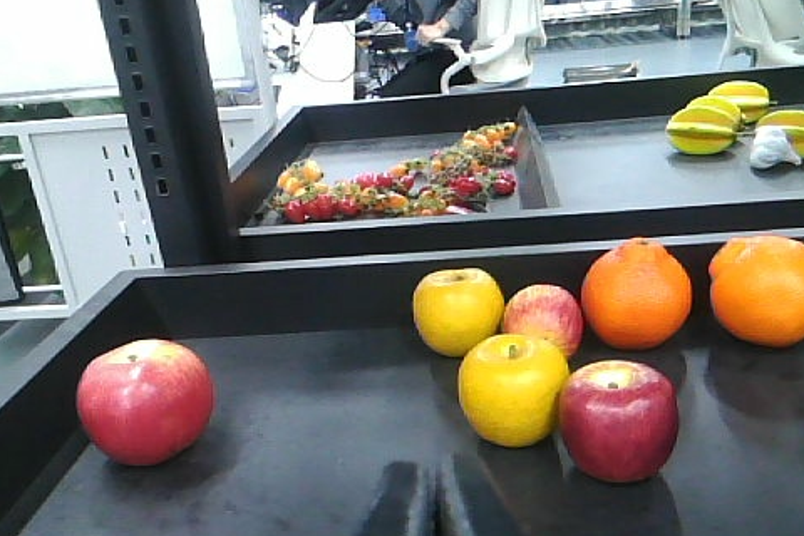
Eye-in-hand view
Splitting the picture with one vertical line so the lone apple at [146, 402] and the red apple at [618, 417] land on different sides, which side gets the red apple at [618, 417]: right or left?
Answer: right
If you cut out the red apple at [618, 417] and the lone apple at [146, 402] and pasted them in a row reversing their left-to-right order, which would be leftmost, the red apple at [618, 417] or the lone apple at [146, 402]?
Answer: the red apple
